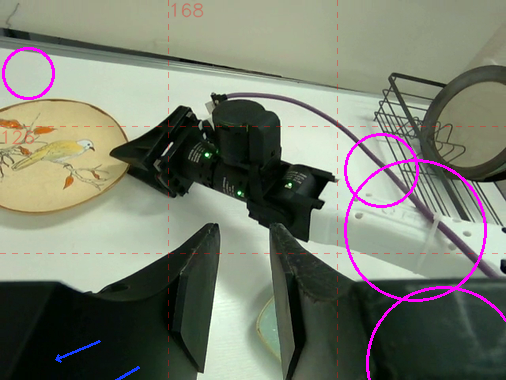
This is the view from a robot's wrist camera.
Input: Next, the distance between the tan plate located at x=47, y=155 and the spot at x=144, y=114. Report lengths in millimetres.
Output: approx 167 mm
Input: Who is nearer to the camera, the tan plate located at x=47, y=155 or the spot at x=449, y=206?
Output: Going with the tan plate located at x=47, y=155.
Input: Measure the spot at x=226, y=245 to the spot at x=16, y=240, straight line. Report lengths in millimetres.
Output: Straight line: 255 mm.
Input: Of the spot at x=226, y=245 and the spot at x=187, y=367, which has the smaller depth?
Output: The spot at x=187, y=367 is closer.
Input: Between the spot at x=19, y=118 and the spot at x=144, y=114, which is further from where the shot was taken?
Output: The spot at x=144, y=114 is the farther one.
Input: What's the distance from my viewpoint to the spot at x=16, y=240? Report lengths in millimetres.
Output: Approximately 362 mm.
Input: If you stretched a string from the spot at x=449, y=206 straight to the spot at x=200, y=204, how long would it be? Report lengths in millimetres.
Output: I'd say 514 mm.
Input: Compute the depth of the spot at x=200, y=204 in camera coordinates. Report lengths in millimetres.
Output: Around 464 mm.
